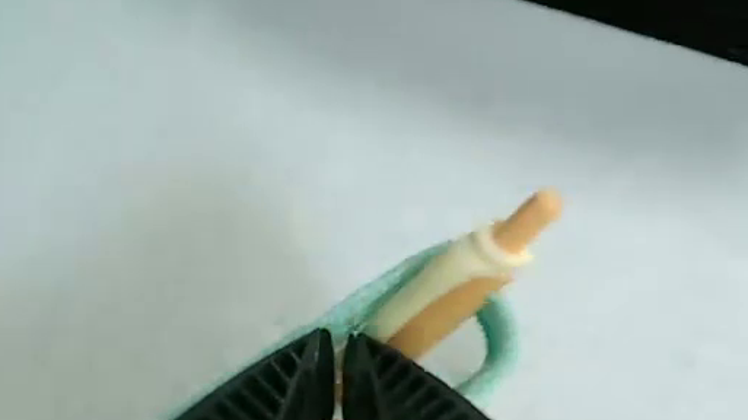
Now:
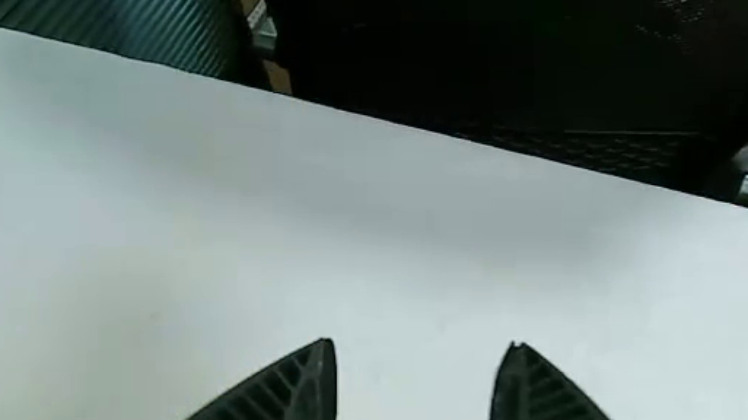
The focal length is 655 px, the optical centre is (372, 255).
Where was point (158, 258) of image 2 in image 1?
[266, 117]
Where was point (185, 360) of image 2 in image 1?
[289, 224]
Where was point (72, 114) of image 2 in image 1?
out of view
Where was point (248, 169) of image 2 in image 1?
[367, 33]
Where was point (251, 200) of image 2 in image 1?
[368, 66]
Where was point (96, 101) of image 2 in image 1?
out of view
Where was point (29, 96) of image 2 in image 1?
out of view
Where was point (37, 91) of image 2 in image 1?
out of view
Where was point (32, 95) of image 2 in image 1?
out of view
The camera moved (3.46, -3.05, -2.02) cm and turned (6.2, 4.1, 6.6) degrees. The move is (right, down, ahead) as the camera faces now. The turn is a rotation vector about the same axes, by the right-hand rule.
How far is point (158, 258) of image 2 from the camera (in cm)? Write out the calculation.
Match in image 1: (266, 117)
Lens distortion: small
With the camera's turn undone = (266, 117) rotated by (-6.2, -4.1, -6.6) degrees = (208, 204)
Disparity in y = 204 - 258 = -54 px
Pixels from centre = 204 - 255 = -51 px
Depth = (focal length * move down - pixels from centre * move ahead) / disparity = (655 * (-3.05) - (-51) * (-2.02)) / (-54) = (-1997.75 - 103.02) / (-54) = -2100.77 / (-54) = 38.9 cm
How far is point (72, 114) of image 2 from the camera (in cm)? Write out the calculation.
Match in image 1: out of view, so can't triangulate
Depth by eye ~ 42.9 cm
